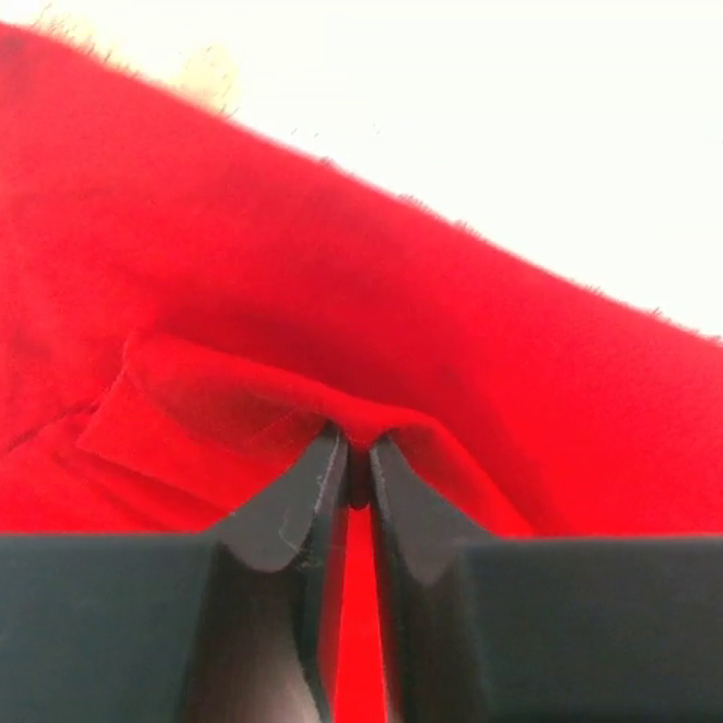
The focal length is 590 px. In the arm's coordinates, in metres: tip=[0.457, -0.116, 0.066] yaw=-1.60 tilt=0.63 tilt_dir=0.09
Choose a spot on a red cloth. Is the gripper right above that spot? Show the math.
Red cloth: at (186, 292)
Going straight down, the gripper lands at: (360, 415)
Gap right in the image: about -0.054 m
Gap up in the image: about 0.031 m
Image right, in the arm's axes = (cos(yaw), sin(yaw)) = (cos(-1.60), sin(-1.60)) = (-0.029, -1.000)
Image up, in the arm's axes = (-sin(yaw), cos(yaw)) = (1.000, -0.029)
Move = gap right * image right + gap up * image up = -0.054 * (-0.029, -1.000) + 0.031 * (1.000, -0.029) = (0.033, 0.053) m
Goal = tip + move = (0.457, -0.116) + (0.033, 0.053) = (0.490, -0.063) m
Length of the move = sqrt(0.033^2 + 0.053^2) = 0.062 m
Lined up (within 0.02 m)? 0.062 >= 0.02, so no
